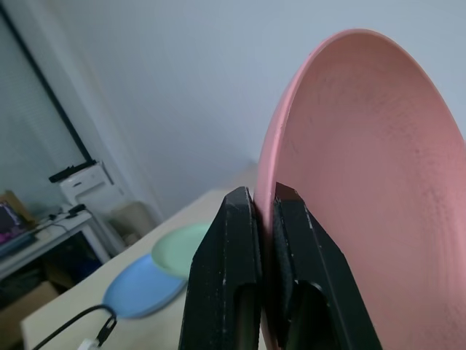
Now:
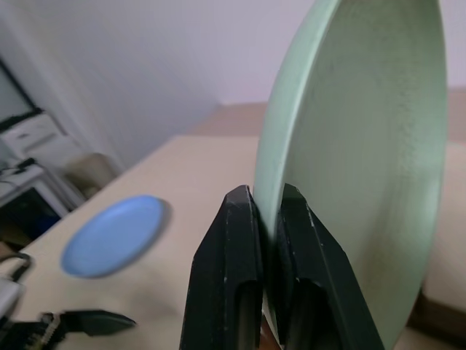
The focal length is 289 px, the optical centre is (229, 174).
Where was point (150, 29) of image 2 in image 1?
[193, 96]
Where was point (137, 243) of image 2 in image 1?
[171, 289]
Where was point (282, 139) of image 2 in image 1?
moved
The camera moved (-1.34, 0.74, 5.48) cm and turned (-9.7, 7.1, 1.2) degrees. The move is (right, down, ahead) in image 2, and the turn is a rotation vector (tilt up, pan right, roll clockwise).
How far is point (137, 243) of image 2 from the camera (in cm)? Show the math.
Match in image 1: (171, 289)
Lens distortion: small
With the camera's turn undone = (171, 289) rotated by (9.7, -7.1, -1.2) degrees = (138, 240)
Shift in y = 240 - 243 = -3 px, too small to triangulate
Depth by eye ≈ 46.2 cm
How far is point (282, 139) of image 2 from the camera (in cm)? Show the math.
Match in image 1: it moved, so can't triangulate
Depth by eye ≈ 6.8 cm
